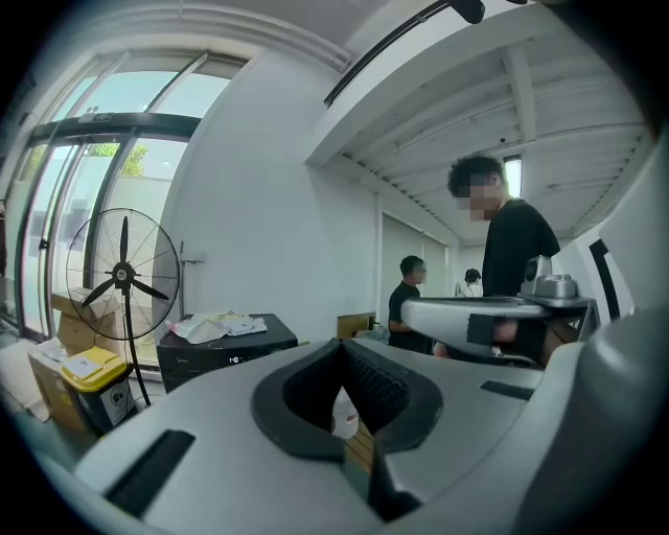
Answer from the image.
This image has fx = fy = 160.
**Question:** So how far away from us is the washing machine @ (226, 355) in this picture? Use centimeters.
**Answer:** Close to 46.9 cm.

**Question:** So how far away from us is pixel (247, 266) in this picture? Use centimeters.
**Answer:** Close to 117.3 cm.

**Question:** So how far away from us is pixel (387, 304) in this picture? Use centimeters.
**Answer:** Close to 241.2 cm.

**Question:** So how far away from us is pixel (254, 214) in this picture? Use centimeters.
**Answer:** Close to 120.5 cm.

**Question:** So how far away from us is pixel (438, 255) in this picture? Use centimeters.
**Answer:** Close to 404.7 cm.

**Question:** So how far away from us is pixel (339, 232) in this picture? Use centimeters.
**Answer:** Close to 174.4 cm.

